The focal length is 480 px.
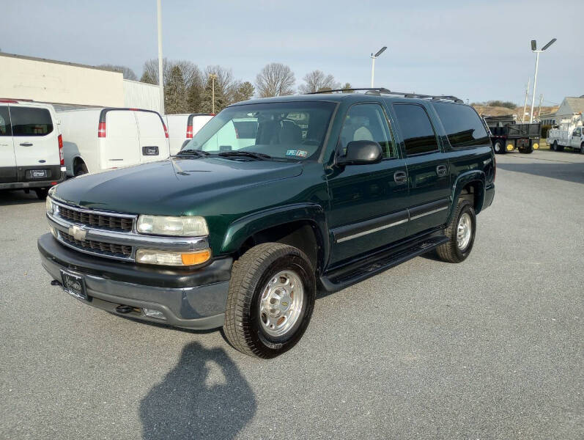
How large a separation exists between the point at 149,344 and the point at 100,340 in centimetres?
39

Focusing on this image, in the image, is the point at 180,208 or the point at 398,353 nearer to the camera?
the point at 180,208

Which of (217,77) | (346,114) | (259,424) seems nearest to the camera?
(259,424)

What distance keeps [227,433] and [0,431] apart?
123cm

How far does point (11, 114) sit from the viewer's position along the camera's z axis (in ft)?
30.8

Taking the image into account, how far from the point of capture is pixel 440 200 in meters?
5.27

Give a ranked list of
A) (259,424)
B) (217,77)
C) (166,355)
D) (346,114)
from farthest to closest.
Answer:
(217,77) > (346,114) > (166,355) > (259,424)

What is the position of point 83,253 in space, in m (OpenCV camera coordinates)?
(-1.44, 0.23, 3.36)

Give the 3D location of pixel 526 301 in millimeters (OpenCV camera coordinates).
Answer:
(2249, 784, 4648)

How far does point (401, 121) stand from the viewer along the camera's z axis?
4.81 meters

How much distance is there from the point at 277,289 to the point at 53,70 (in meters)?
30.8

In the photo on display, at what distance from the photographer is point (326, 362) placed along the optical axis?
3445 millimetres

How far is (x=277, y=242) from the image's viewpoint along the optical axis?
3855 mm

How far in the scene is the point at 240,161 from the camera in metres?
3.97

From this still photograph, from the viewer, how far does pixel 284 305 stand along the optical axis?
363cm

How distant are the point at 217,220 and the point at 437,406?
174cm

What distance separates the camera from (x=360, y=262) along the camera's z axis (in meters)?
4.32

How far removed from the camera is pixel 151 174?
3645mm

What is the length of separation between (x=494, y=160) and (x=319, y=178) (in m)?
3.93

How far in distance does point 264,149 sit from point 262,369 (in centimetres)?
182

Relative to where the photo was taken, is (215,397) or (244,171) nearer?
(215,397)

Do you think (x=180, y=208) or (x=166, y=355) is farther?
(x=166, y=355)

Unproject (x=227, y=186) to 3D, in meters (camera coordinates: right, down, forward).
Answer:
(-0.43, -0.22, 3.26)
